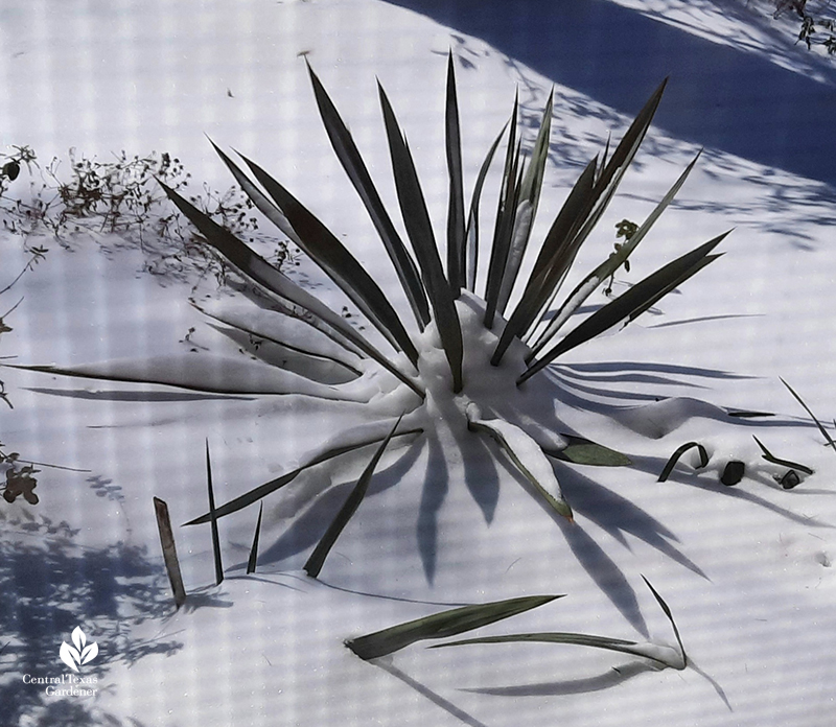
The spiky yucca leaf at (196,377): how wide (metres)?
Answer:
approximately 0.05 m
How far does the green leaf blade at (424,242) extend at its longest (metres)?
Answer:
approximately 0.51 m
